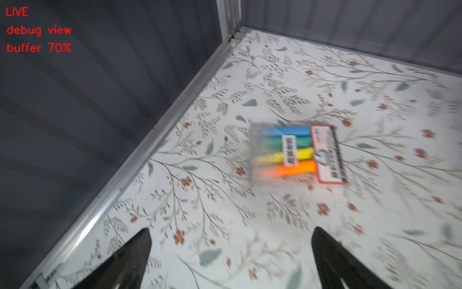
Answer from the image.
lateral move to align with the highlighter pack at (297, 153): 0.105m to the right
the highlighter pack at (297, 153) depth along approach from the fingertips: 0.157m
